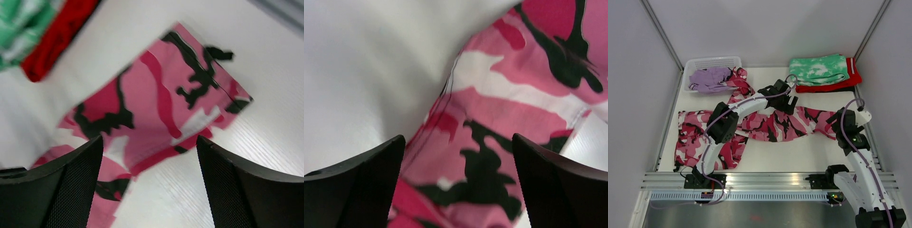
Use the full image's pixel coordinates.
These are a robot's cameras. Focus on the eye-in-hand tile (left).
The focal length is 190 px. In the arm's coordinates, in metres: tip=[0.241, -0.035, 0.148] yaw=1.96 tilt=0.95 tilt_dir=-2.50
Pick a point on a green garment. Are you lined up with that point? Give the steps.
Green garment: at (14, 19)
Where the gripper would land, going straight down: (181, 131)
Gap right in the image ~ -0.246 m
Gap up in the image ~ 0.179 m
Image right, in the arm's axes = (cos(yaw), sin(yaw)) = (cos(1.96), sin(1.96)) = (-0.379, 0.925)
Image up, in the arm's axes = (-sin(yaw), cos(yaw)) = (-0.925, -0.379)
Move = gap right * image right + gap up * image up = -0.246 * (-0.379, 0.925) + 0.179 * (-0.925, -0.379) = (-0.072, -0.295) m
Goal = tip + move = (0.241, -0.035) + (-0.072, -0.295) = (0.169, -0.330) m
Length of the move = sqrt((-0.072)**2 + (-0.295)**2) = 0.304 m
Lined up (within 0.02 m)? 0.304 >= 0.02, so no
